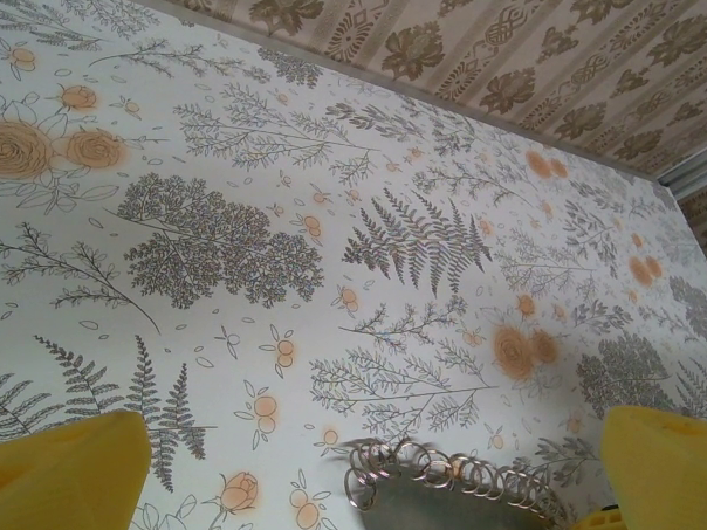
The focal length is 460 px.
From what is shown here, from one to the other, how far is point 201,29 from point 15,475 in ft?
1.228

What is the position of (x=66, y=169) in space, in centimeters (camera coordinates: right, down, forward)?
(-16.5, -5.5, 26.3)

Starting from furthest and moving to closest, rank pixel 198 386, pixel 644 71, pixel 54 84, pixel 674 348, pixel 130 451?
pixel 644 71
pixel 674 348
pixel 54 84
pixel 198 386
pixel 130 451

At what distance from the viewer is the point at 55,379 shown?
8.51 inches

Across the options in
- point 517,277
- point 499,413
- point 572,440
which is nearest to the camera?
point 499,413

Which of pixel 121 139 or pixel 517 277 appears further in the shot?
pixel 517 277

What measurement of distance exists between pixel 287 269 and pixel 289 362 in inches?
2.45

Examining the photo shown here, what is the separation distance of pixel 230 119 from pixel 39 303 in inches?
7.10

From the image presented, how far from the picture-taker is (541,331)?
403 mm

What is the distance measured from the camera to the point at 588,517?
0.312 metres

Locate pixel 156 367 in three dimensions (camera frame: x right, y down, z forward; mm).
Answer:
(-103, 54, 239)

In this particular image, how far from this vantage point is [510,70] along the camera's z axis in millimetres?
510

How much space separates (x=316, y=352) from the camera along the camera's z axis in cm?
28.8

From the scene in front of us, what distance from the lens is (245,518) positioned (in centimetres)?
22.7

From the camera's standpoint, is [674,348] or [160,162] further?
[674,348]

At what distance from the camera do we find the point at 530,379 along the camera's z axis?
1.211ft

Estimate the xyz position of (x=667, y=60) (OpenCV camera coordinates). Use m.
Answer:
(0.375, -0.244, 0.527)

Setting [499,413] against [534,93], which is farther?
[534,93]

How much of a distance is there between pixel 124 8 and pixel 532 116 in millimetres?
472

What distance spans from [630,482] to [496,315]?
30.9cm

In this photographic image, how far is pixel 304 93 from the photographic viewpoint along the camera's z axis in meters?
0.392

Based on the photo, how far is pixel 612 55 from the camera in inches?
20.07

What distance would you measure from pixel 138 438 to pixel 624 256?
583 mm
